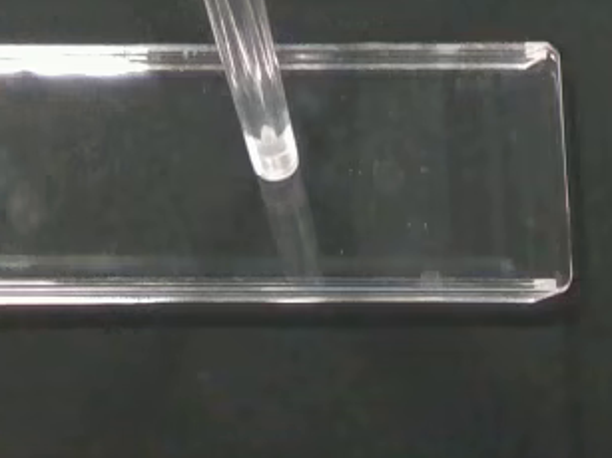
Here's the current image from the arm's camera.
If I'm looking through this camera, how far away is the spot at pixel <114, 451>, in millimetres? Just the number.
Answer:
384
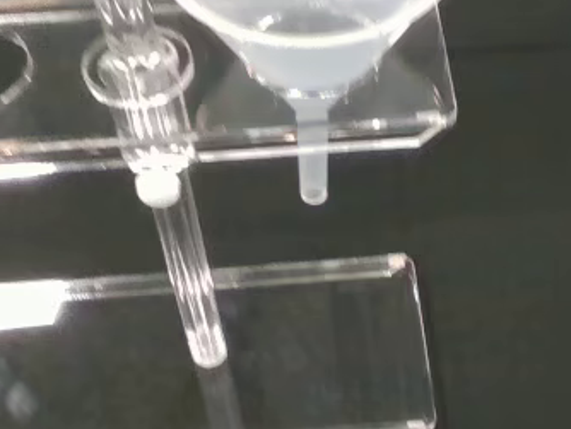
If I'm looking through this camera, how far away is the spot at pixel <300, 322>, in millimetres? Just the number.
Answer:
488
